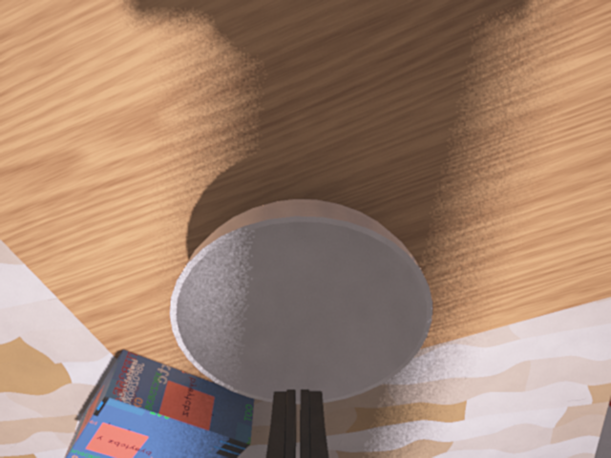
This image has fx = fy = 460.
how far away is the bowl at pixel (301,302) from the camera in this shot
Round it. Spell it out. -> thirty-one centimetres
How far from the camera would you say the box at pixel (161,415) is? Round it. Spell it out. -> thirty-two centimetres
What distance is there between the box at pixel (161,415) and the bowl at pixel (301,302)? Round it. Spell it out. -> thirteen centimetres
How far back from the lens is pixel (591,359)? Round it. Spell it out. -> thirty-six centimetres
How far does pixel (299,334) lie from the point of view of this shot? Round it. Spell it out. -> thirty-one centimetres
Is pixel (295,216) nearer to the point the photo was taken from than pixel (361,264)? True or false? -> true
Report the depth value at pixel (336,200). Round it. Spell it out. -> twenty-seven centimetres
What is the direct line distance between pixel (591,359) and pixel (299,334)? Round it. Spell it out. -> twenty-three centimetres
